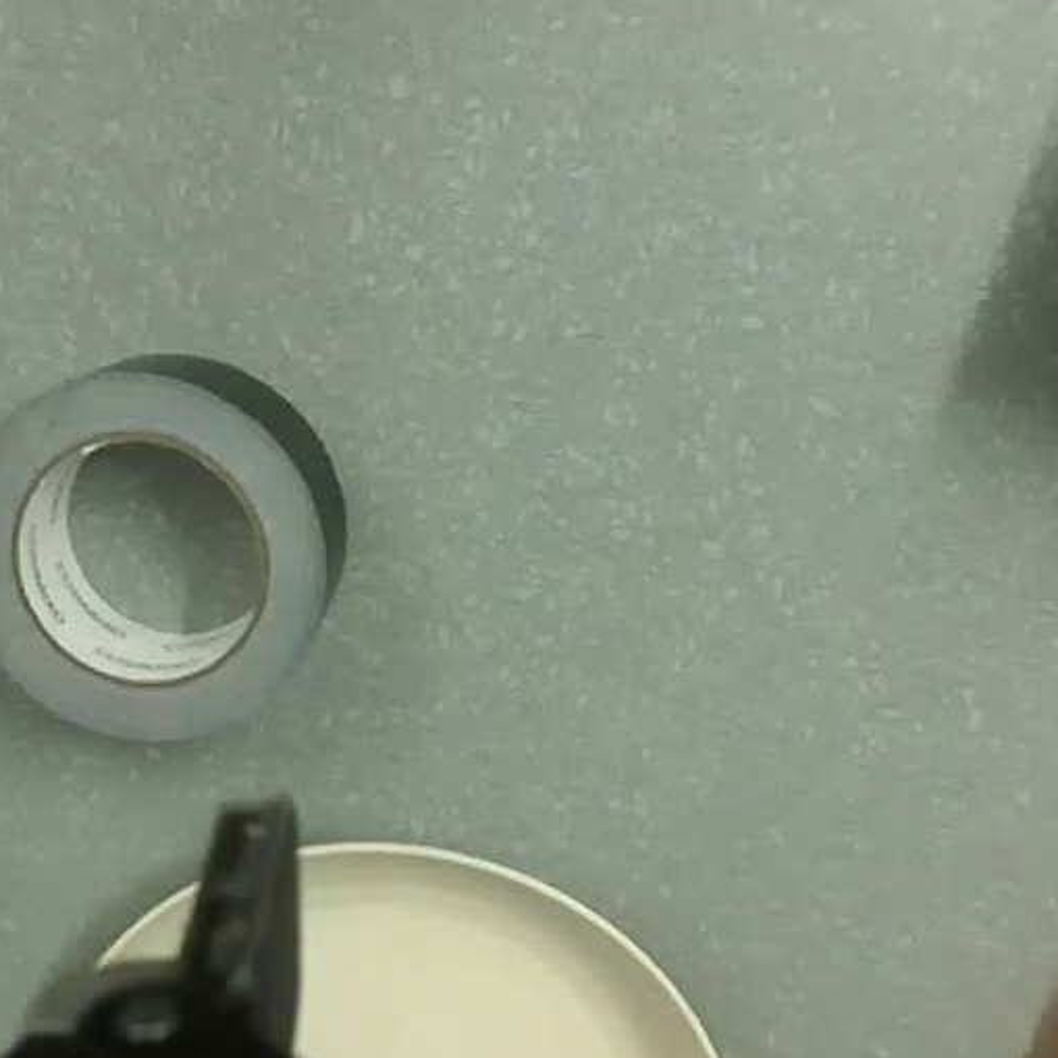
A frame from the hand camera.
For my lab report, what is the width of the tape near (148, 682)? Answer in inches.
5.0 in

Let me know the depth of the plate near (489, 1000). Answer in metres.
0.557 m

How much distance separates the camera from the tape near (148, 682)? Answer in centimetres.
48.7 cm

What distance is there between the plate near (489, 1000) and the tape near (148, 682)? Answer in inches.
7.0 in

